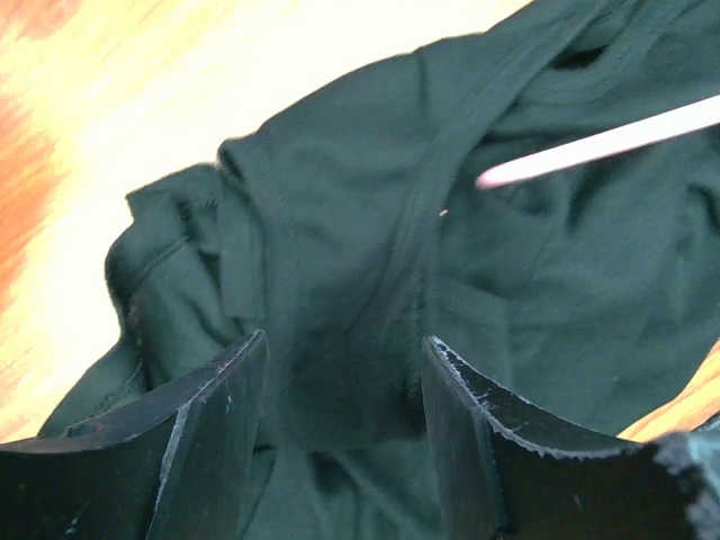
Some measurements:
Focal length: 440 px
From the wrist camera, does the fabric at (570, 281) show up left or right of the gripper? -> right
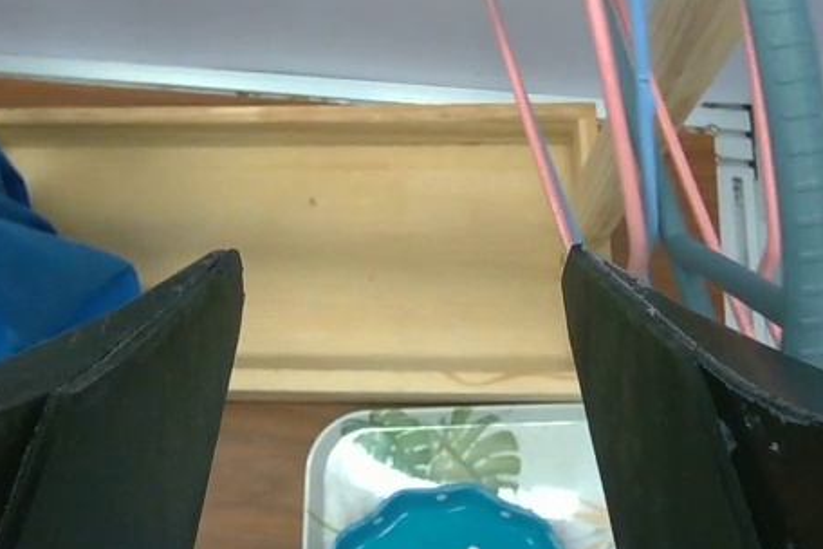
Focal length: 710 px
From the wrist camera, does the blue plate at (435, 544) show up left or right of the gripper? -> right
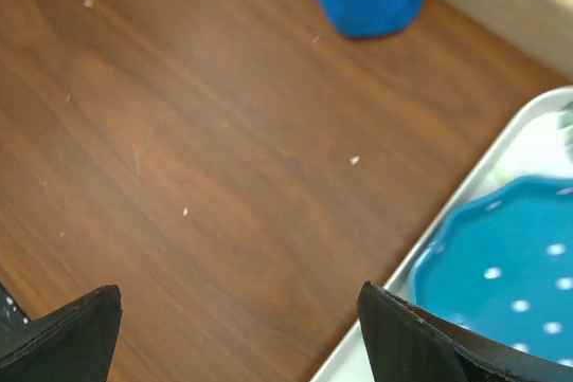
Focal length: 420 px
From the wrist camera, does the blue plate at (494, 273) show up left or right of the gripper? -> right
